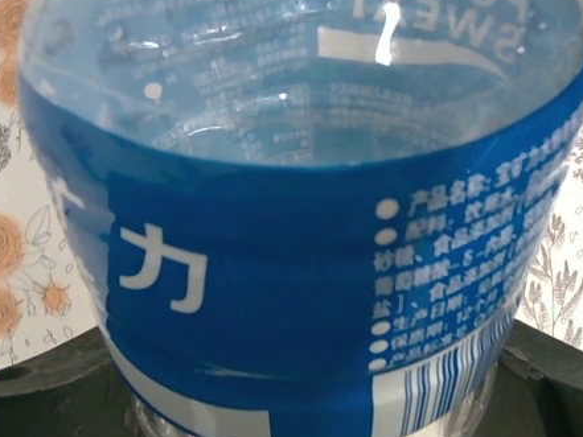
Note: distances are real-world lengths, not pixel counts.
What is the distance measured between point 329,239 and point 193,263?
1.3 cm

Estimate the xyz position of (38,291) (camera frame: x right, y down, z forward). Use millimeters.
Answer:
(-158, 46, 331)

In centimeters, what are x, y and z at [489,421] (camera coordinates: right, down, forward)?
(3.5, 3.6, 9.0)

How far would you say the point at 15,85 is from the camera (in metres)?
0.341

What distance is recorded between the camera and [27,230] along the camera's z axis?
0.334m

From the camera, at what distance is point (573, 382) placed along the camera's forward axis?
2.62 inches

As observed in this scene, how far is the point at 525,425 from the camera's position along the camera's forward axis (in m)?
0.071

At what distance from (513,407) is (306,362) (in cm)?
4.3

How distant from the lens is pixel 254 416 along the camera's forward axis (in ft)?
0.177

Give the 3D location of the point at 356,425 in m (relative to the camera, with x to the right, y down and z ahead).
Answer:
(0.007, 0.022, 0.054)

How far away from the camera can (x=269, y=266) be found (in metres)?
0.048

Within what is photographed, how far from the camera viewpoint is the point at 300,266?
1.88 inches

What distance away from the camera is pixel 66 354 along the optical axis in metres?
0.088

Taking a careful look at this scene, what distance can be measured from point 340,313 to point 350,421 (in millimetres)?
13

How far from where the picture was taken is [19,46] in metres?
0.340
